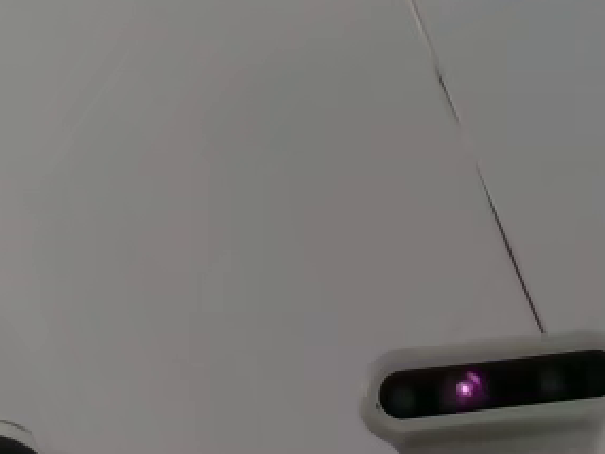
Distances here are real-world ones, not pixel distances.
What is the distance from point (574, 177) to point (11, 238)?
14.62 inches

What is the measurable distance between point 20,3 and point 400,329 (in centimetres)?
33.1

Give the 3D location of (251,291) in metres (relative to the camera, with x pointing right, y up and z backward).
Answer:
(-0.033, -0.043, -0.854)

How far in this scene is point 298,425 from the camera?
841mm

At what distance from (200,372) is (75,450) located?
0.09 metres

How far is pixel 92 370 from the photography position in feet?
2.79

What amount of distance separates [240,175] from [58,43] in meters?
0.15

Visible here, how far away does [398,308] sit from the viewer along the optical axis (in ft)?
2.78

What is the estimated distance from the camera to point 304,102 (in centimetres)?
87.1

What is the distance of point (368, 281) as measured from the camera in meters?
0.85

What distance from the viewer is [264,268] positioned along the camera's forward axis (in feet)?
2.81

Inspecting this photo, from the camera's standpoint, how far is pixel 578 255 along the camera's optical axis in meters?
0.85

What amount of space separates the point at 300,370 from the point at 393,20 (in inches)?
9.63

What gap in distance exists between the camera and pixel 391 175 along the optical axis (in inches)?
33.87

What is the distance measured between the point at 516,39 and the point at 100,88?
27.9cm

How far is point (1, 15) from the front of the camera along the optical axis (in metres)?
0.89

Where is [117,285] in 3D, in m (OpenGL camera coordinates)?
(-0.119, -0.038, -0.858)

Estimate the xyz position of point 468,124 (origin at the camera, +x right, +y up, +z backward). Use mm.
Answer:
(111, 70, -862)
